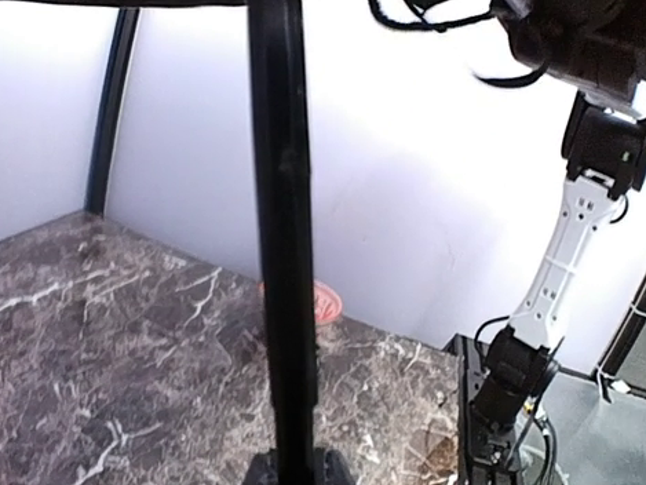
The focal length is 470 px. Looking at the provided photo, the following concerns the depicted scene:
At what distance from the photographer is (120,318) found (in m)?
0.556

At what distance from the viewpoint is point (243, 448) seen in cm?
43.3

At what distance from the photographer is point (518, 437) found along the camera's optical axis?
0.543 m

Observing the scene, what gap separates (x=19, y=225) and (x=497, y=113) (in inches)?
31.04

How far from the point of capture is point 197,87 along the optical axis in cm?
77.2

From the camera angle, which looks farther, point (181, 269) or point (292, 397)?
point (181, 269)

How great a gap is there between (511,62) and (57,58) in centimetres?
71.2

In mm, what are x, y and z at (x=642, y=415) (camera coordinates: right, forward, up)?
(562, 663, -306)

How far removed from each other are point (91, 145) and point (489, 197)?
0.714 meters

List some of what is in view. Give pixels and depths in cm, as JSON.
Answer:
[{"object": "shaft", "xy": [277, 232], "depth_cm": 5.8}]

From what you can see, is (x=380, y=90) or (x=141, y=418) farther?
(x=380, y=90)

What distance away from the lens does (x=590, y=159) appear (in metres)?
0.400

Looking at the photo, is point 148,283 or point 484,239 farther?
point 484,239

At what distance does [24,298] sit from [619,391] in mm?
963

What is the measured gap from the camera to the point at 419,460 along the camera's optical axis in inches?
18.90

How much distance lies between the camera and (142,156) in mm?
835

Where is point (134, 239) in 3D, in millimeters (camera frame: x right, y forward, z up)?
(-323, 767, 4)

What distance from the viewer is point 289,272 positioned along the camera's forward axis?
6.1 centimetres
